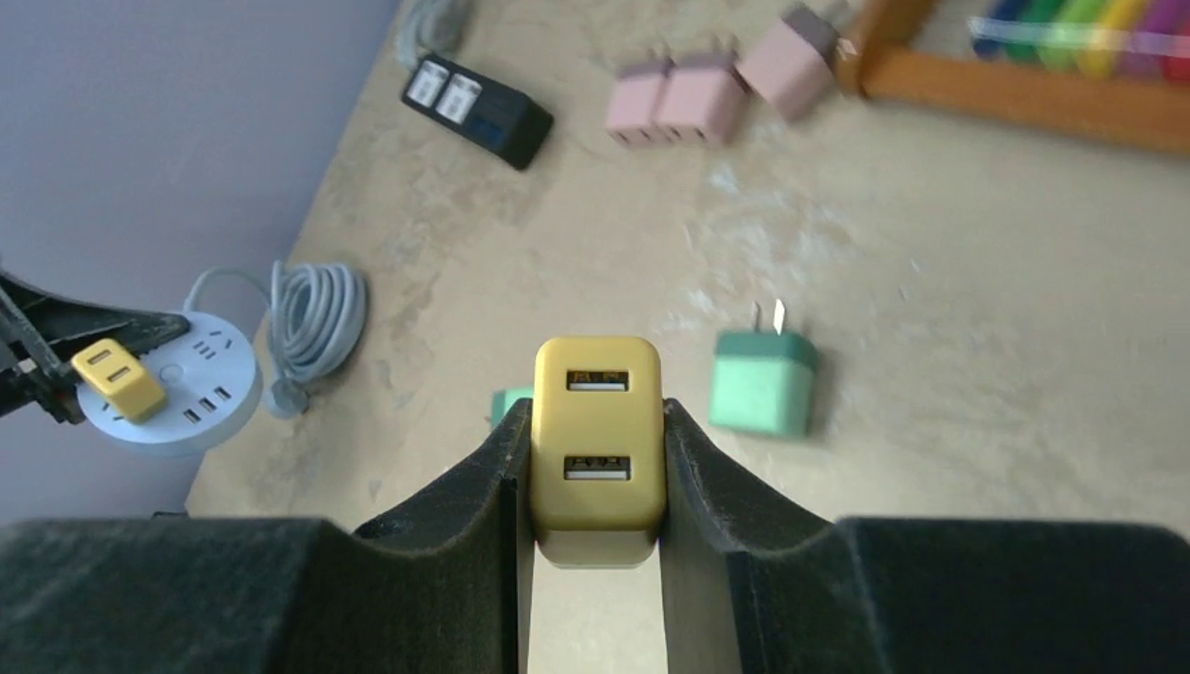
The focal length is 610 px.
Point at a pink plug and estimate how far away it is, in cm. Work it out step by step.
Pixel: (642, 80)
Edges: (636, 147), (640, 64)
Size in the image = √((640 - 636)² + (147 - 64)²) = 83 px
Real size ≈ 4.9 cm
Depth = focal length × real size / size in the image = 610 × 4.9 / 83 = 36.0 cm
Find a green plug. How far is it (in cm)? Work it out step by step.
Pixel: (766, 361)
Edges: (714, 360), (814, 374)
Size in the image = √((814 - 714)² + (374 - 360)²) = 101 px
Real size ≈ 4.4 cm
Depth = focal length × real size / size in the image = 610 × 4.4 / 101 = 26.6 cm
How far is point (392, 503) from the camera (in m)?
0.448
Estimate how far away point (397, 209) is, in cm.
56.4
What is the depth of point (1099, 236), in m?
0.227
